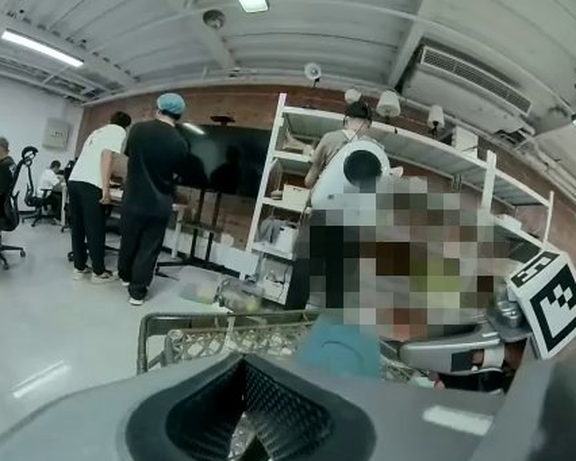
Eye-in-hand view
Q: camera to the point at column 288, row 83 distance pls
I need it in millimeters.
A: 2272mm.
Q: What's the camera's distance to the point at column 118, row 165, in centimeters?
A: 261.1cm.
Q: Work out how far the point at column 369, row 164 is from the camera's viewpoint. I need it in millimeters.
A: 916mm.
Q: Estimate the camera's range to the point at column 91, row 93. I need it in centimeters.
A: 259.8cm.
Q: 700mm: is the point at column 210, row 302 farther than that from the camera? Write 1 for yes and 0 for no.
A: 1
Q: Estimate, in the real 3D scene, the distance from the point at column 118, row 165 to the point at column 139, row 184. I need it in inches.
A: 97.9in.
